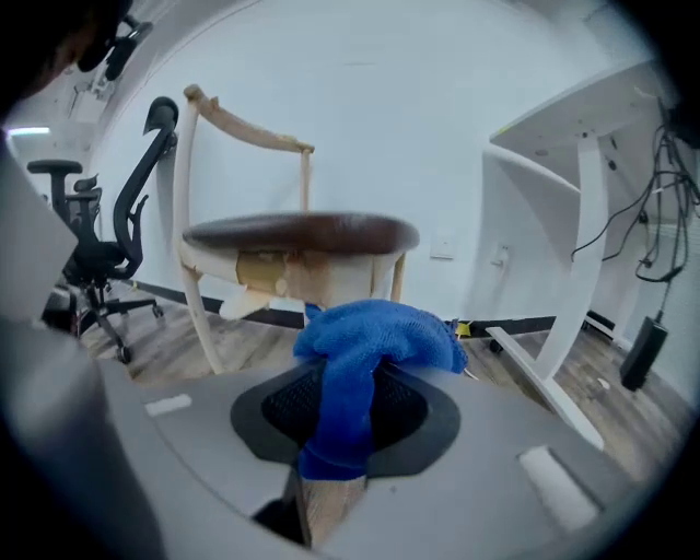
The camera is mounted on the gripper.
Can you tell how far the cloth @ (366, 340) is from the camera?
~88 mm
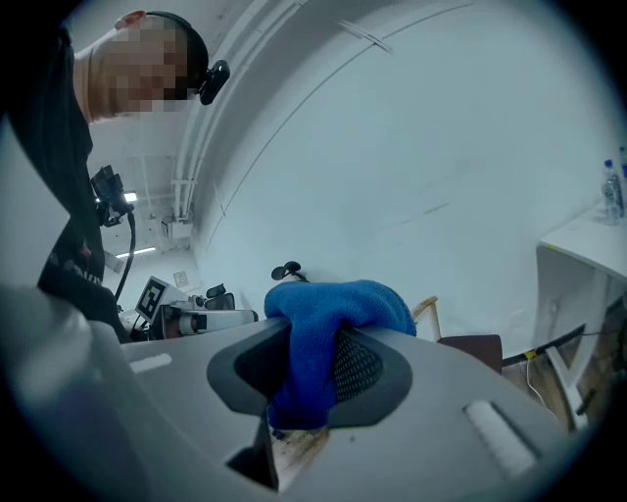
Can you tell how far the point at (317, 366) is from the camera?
~86 mm
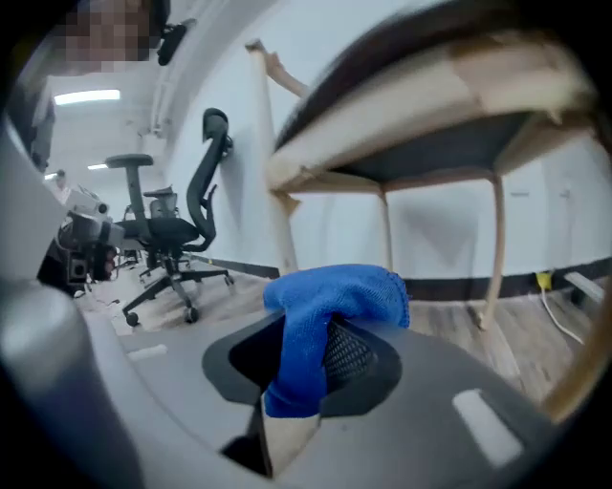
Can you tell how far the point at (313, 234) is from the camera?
~619 mm
